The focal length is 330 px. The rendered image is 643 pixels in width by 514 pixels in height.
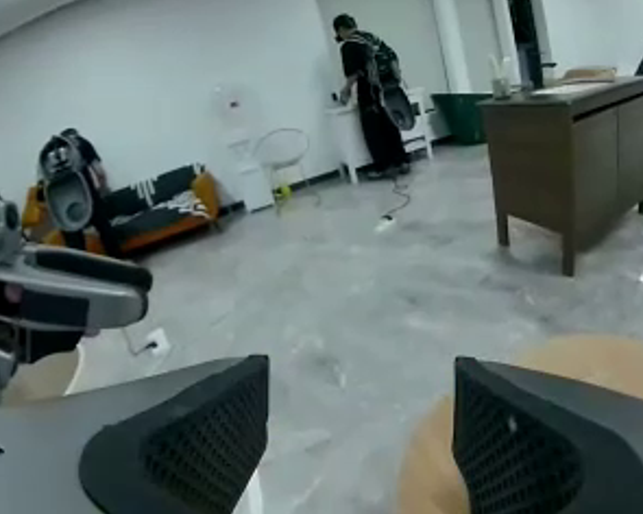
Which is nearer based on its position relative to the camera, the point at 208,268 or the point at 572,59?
the point at 208,268

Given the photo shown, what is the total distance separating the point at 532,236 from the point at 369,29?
318.4 cm

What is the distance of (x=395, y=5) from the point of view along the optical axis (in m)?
3.226

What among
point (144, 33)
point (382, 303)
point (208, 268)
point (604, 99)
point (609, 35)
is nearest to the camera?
point (604, 99)

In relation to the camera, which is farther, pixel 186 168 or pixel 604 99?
pixel 186 168

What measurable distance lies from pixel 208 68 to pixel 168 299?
2.449 metres

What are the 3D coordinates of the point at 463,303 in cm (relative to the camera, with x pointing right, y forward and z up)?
(59.7, 133.3, -21.2)

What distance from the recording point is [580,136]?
936 millimetres

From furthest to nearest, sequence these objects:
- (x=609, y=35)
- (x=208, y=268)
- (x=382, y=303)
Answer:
(x=609, y=35) > (x=208, y=268) > (x=382, y=303)

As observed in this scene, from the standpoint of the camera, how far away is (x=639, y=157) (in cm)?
111.5

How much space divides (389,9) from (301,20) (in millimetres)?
1147

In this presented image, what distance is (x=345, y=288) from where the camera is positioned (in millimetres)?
1720

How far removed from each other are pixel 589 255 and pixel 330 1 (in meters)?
3.670

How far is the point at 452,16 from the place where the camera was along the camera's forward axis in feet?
10.725

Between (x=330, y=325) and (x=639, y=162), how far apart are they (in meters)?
1.699

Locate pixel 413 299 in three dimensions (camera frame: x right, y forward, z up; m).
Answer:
(0.413, 1.471, -0.200)

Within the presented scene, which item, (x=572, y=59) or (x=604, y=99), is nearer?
(x=604, y=99)

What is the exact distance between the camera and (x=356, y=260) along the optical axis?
1.945 meters

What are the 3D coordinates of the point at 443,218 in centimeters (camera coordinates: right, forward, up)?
(80.8, 207.4, 24.1)

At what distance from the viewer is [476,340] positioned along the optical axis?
1.145m

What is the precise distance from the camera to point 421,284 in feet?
5.094

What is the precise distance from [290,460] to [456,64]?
14.515 feet

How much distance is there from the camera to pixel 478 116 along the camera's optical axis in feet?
10.574
